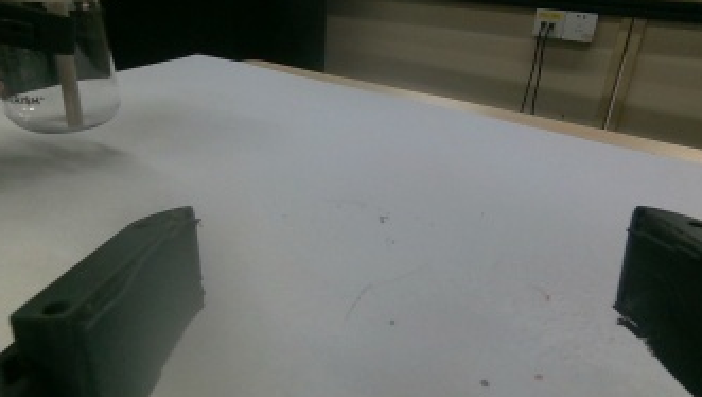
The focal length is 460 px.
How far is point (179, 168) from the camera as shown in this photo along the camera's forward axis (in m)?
0.339

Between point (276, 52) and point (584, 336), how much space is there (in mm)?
1233

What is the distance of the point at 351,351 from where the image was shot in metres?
0.188

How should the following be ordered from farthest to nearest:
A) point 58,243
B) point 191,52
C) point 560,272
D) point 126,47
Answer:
point 191,52 → point 126,47 → point 58,243 → point 560,272

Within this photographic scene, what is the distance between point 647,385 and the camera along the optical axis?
0.565 feet

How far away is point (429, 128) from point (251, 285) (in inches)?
9.82

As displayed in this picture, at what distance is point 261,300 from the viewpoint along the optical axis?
215 mm

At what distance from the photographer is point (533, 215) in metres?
0.284

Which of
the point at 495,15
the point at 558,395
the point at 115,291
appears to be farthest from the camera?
the point at 495,15

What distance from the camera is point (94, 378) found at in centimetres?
6.1

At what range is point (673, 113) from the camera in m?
1.259

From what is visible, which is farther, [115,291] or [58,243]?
[58,243]

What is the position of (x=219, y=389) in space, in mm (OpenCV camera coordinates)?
(-49, 71, 172)

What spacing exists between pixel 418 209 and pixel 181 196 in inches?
6.04

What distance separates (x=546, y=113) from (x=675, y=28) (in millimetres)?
403

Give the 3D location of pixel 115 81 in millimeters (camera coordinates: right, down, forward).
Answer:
(-167, -83, 331)

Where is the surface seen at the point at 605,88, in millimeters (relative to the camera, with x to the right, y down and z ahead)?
(758, -329, 1335)

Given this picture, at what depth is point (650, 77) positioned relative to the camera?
1261 mm

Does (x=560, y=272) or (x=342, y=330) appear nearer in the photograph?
(x=342, y=330)

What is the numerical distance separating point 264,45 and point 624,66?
1.016m

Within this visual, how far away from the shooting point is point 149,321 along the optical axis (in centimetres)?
7.4

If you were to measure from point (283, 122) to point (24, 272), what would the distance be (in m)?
0.243

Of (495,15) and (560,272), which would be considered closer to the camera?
(560,272)
